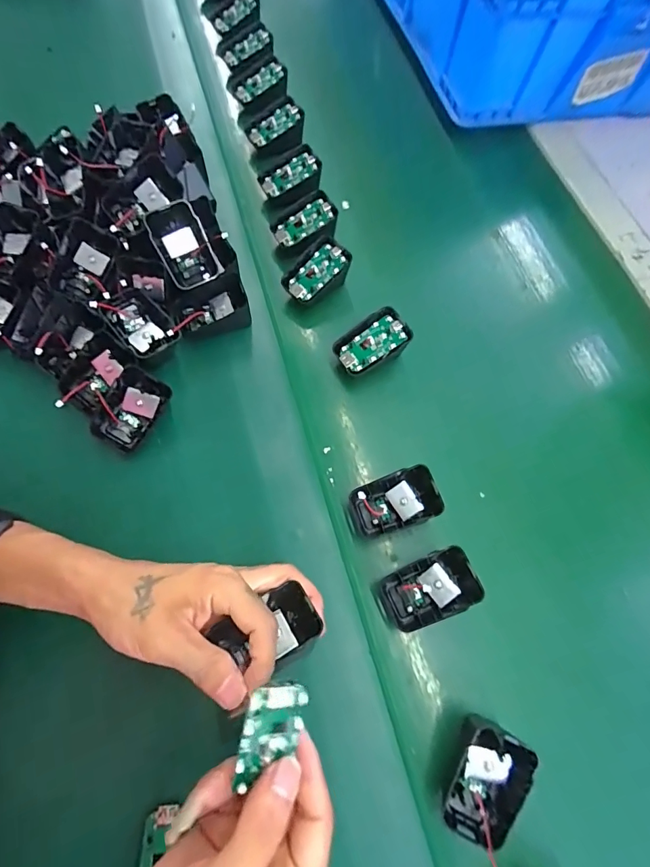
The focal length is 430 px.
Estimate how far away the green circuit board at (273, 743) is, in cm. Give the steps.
Opposite edges: (264, 686), (244, 795)
True size ≈ 5.7 cm
Size in the image = sqrt((264 - 244)^2 + (795 - 686)^2) = 111 px
Depth = focal length * true size / size in the image = 430 * 5.7 / 111 = 22.1 cm
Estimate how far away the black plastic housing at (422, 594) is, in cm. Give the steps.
Opposite edges: (383, 613), (474, 572)
True size ≈ 7.7 cm
Size in the image = sqrt((474 - 383)^2 + (613 - 572)^2) = 100 px
Depth = focal length * true size / size in the image = 430 * 7.7 / 100 = 33.1 cm
